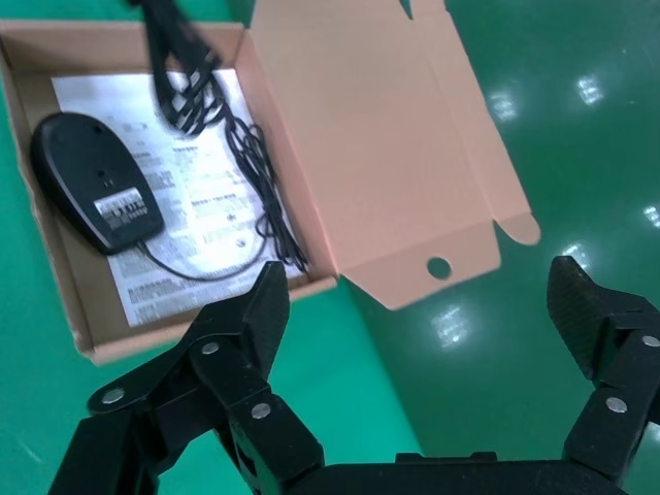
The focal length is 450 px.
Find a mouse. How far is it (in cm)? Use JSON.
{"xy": [93, 190], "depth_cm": 32.1}
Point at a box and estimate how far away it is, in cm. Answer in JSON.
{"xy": [11, 104], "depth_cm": 31.5}
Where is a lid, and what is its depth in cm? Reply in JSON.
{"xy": [418, 279], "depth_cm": 40.3}
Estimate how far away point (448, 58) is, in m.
0.494
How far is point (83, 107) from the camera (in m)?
0.360
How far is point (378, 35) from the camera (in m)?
0.453
